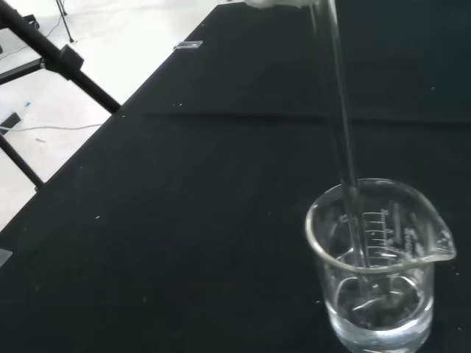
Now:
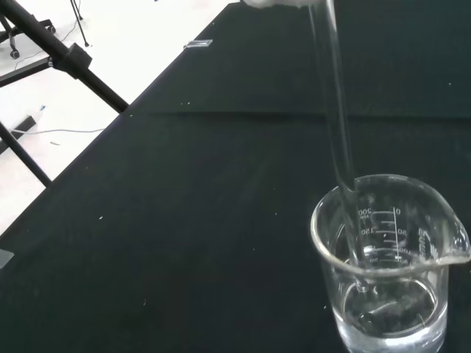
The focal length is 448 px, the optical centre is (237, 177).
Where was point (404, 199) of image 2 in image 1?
[392, 201]
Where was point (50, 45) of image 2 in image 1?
[43, 47]
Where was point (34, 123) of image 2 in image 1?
[19, 119]
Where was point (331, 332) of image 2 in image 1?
[324, 324]
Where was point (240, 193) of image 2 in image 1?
[234, 193]
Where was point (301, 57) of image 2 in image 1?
[291, 59]
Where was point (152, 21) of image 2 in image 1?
[138, 17]
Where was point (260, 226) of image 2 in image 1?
[255, 225]
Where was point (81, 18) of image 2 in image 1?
[65, 14]
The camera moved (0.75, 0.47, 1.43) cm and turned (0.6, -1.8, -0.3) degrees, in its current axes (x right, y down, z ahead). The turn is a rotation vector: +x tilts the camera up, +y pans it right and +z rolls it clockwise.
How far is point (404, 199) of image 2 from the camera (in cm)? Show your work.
Same point in image 1: (392, 201)
Lens distortion: small
With the camera's turn undone = (392, 201) rotated by (-0.6, 1.8, 0.3) degrees = (408, 207)
Parallax in y = 207 - 199 = 8 px, too small to triangulate
Depth ≈ 24.7 cm
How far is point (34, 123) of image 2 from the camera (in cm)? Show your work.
Same point in image 1: (19, 119)
Lens distortion: small
With the camera's turn undone = (19, 119) rotated by (-0.6, 1.8, 0.3) degrees = (37, 123)
Parallax in x = 37 - 34 = 3 px, too small to triangulate
Depth ≈ 227.4 cm
